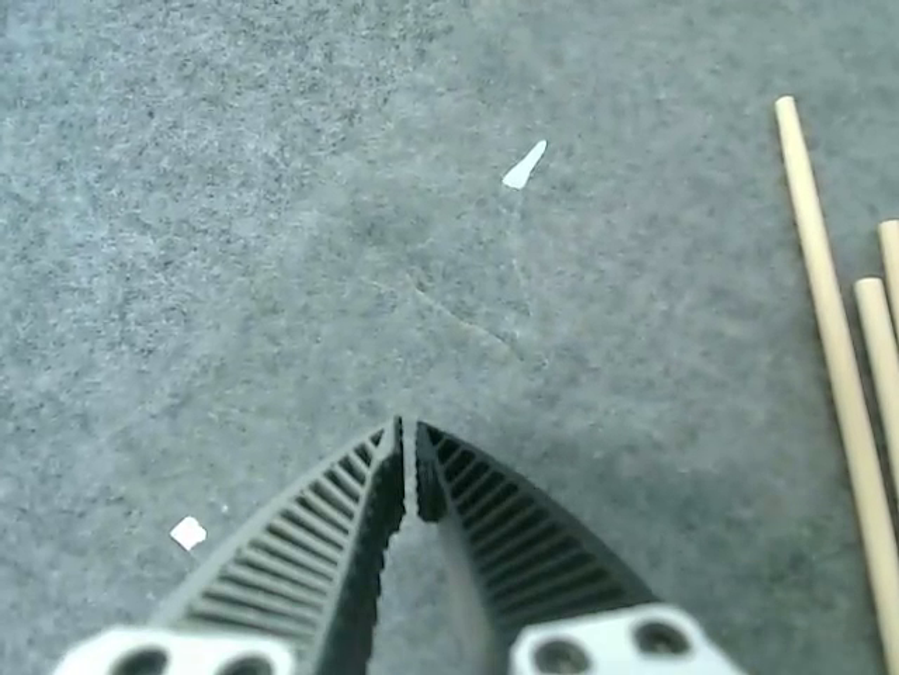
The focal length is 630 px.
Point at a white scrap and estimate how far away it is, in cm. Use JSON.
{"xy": [523, 165], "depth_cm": 16.7}
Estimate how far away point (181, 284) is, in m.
0.162
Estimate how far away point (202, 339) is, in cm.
15.8
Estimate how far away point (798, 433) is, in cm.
14.8
